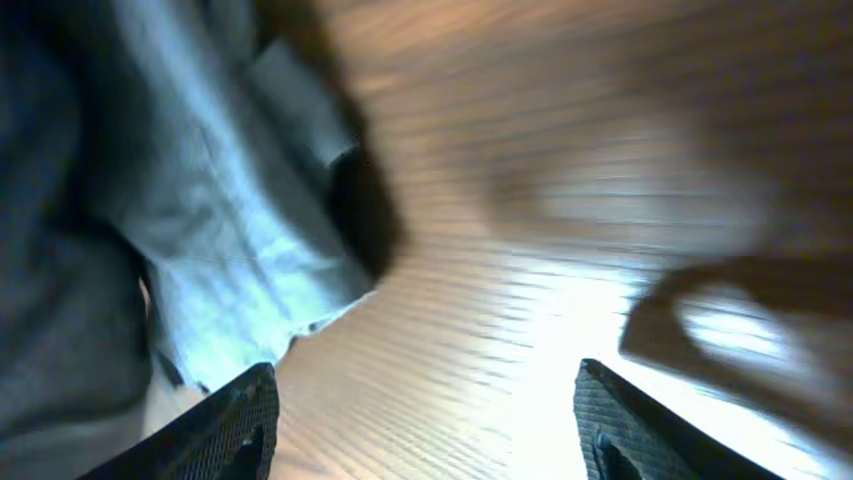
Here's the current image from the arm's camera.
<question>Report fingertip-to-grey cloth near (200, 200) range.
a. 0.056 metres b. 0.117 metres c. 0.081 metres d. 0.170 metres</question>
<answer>b.</answer>
